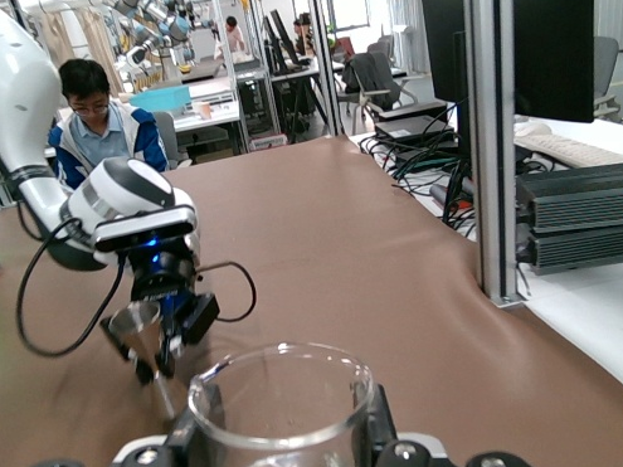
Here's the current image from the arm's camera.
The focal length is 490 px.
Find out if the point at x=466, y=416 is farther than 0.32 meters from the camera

Yes.

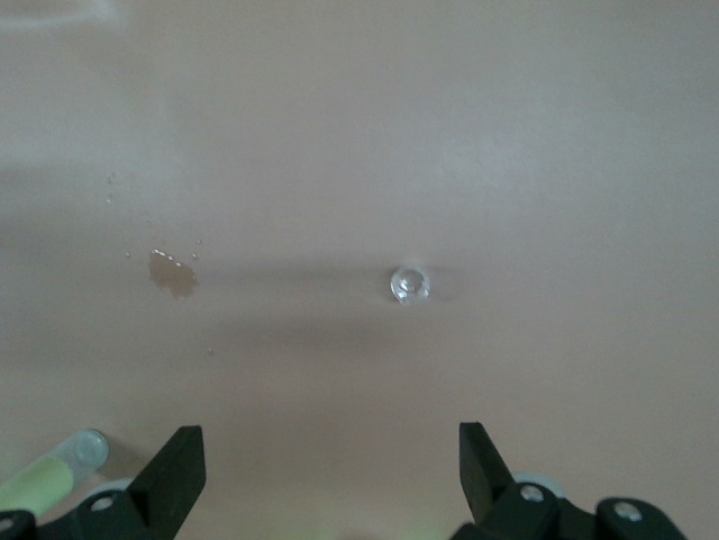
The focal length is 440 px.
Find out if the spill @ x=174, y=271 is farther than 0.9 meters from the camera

No.

